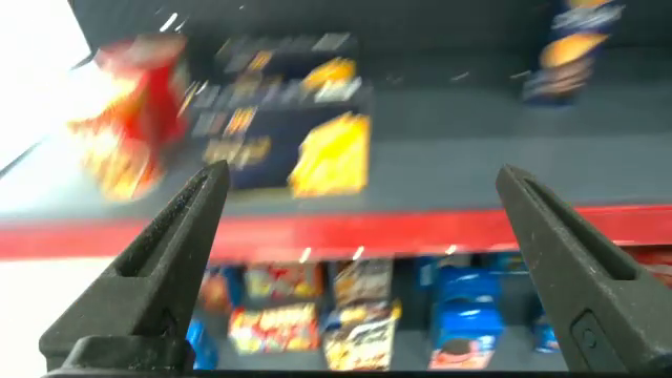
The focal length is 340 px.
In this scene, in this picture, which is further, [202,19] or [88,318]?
[202,19]

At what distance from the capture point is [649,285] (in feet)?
0.238

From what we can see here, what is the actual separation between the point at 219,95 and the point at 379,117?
0.207 meters

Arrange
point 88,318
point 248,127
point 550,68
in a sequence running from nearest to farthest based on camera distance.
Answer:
point 88,318, point 248,127, point 550,68

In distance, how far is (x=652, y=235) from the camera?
34.0 centimetres

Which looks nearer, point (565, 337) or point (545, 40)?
point (565, 337)

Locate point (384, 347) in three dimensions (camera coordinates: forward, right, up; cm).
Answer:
(54.4, 7.9, -24.5)

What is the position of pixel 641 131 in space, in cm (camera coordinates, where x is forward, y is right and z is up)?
(41.2, 37.2, 7.5)

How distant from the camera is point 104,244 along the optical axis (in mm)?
384

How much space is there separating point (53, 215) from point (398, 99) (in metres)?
0.442

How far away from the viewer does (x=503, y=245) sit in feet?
1.143

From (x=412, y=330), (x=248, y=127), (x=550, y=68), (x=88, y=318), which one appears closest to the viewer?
(x=88, y=318)

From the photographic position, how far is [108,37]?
0.490 metres

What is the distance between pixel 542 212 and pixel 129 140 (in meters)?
0.391

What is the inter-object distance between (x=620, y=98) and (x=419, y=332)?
0.485 meters

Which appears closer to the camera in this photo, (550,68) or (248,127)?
(248,127)

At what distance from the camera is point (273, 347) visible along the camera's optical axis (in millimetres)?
599

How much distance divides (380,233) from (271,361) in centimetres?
38.5

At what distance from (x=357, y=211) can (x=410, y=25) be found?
30.5cm

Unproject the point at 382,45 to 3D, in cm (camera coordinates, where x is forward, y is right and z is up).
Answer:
(50.8, 7.0, 22.0)

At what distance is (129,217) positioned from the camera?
372mm

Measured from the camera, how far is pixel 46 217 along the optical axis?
0.380m

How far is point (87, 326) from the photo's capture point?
0.063m
